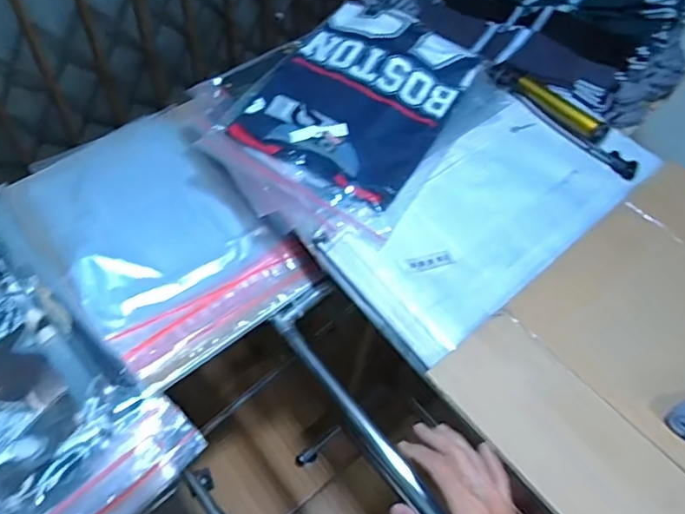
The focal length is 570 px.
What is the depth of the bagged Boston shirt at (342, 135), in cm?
81.8
